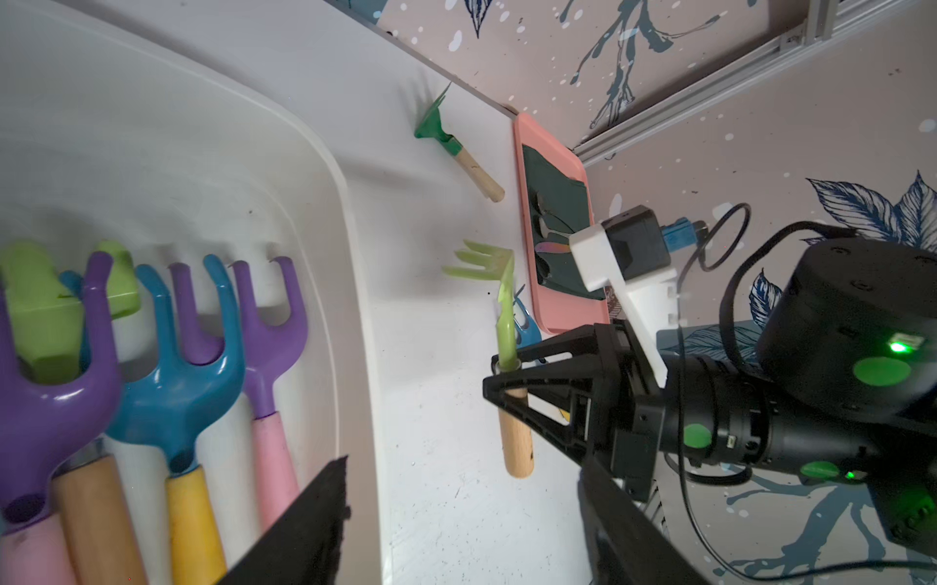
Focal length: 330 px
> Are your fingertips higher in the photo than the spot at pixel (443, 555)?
yes
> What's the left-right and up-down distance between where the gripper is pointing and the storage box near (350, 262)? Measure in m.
0.075 left, then 0.002 up
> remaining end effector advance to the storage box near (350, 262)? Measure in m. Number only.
0.141
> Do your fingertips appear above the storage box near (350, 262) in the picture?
no
